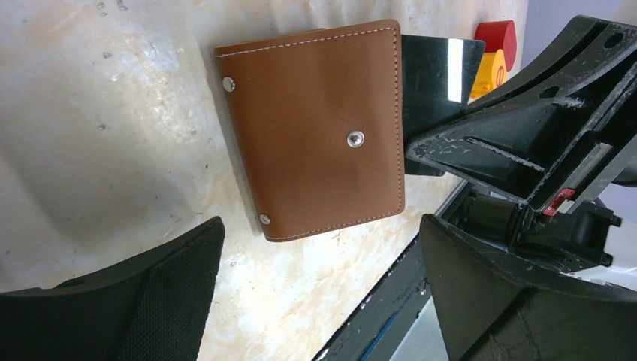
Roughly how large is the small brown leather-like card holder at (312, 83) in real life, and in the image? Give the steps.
True size: about 10.3 cm
Opposite edges: (305, 32), (340, 227)
Size in pixels = sqrt((340 - 305)^2 + (227 - 32)^2) = 198 px
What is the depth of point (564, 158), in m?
0.18
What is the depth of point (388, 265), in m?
0.33
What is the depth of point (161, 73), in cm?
13.1
